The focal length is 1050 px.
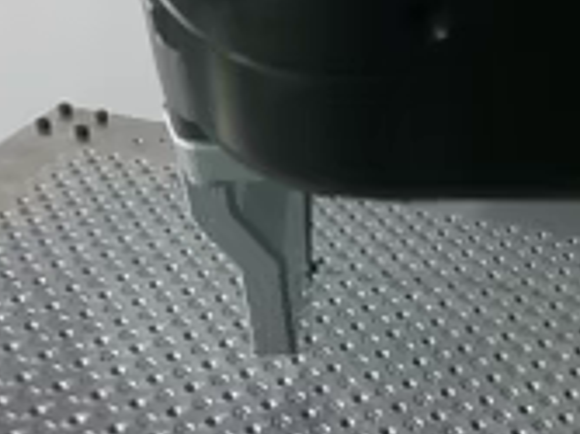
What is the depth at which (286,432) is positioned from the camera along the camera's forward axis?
494 mm

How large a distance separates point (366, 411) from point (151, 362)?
0.375 feet

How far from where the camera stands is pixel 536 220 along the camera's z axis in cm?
68.3

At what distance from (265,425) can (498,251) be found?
21.7 centimetres

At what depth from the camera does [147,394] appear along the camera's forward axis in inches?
20.48

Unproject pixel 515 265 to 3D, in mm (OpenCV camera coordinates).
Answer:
(137, 29, 631)

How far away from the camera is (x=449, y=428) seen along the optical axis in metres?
0.496

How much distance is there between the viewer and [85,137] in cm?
78.4

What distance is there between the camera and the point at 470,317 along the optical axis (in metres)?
0.580

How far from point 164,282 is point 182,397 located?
0.349ft

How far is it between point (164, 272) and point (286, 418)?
0.150m

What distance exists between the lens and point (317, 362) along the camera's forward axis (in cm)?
54.3

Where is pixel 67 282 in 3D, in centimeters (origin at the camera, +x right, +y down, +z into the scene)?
(-12.4, 3.8, 60.9)

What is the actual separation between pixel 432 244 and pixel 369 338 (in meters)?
0.113

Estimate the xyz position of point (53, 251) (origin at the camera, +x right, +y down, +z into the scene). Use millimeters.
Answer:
(-138, 21, 640)

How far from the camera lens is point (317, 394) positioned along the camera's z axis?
1.704ft

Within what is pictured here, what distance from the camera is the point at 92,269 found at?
0.622 meters
